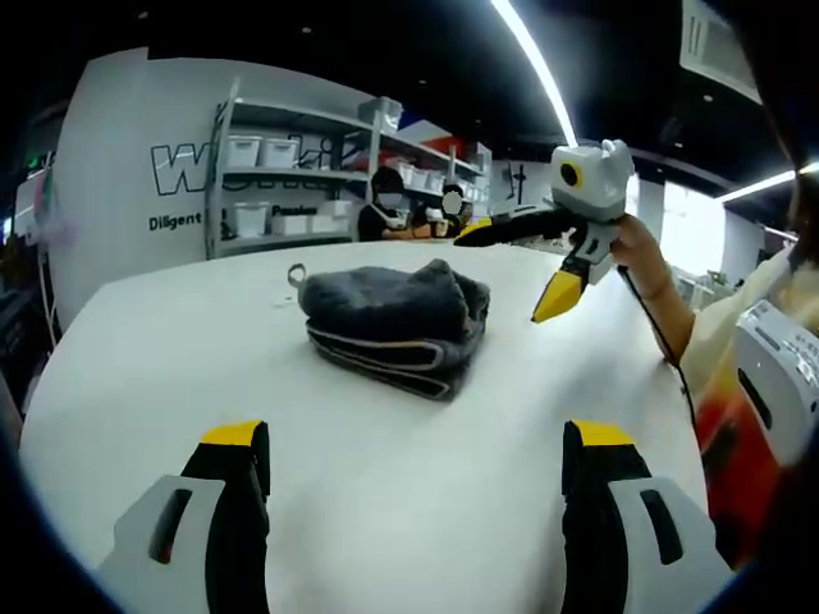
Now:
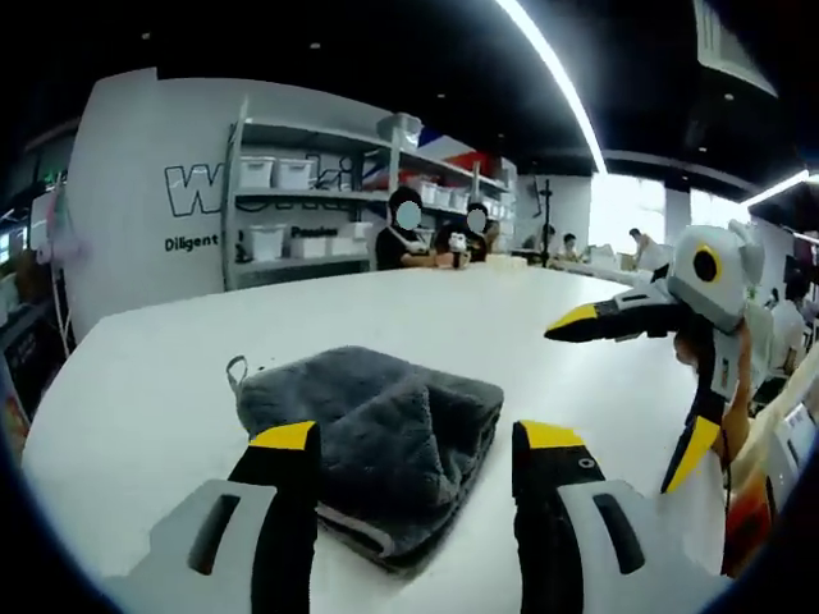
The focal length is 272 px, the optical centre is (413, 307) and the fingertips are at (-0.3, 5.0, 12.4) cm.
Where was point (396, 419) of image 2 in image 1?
[431, 276]
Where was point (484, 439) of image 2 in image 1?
[482, 315]
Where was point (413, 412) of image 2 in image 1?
[442, 270]
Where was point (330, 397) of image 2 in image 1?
[372, 288]
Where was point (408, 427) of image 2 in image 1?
[440, 279]
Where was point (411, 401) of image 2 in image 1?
[439, 265]
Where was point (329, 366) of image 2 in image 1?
[364, 274]
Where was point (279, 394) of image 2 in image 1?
[336, 286]
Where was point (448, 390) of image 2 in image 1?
[458, 273]
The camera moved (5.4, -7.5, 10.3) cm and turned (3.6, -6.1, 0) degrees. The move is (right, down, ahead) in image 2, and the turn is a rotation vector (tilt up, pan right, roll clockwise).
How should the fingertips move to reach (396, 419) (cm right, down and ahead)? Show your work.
In image 1: (431, 276)
Lens distortion: small
Corrected for the turn = (431, 276) rotated by (-3.6, 6.1, 0) degrees = (460, 293)
Parallax in y = 293 − 419 = -126 px
Pixels from centre = 293 − 307 = -14 px
Depth = (focal length × move down − pixels from centre × move ahead) ÷ parallax = (272 × (-7.5) − (-14) × 10.3) ÷ (-126) = (-2040 − (-144.2)) ÷ (-126) = -1895.8 ÷ (-126) = 15.0 cm
Right of the camera ≈ -1.0 cm
Down from the camera ≈ 6.7 cm
Offset = (right, down, depth) − fingertips = (-1.0, 6.7, 15.0) − (-0.3, 5.0, 12.4) = (-0.7, 1.7, 2.6) cm
Between the fingers? no
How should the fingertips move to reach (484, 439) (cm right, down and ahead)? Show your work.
In image 1: (482, 315)
Lens distortion: too large to triangulate
Estimated depth ≈ 19.6 cm
Right of the camera ≈ 5.7 cm
Down from the camera ≈ 10.7 cm
Offset = (right, down, depth) − fingertips = (5.7, 10.7, 19.6) − (-0.3, 5.0, 12.4) = (6.0, 5.7, 7.2) cm
Between the fingers? no
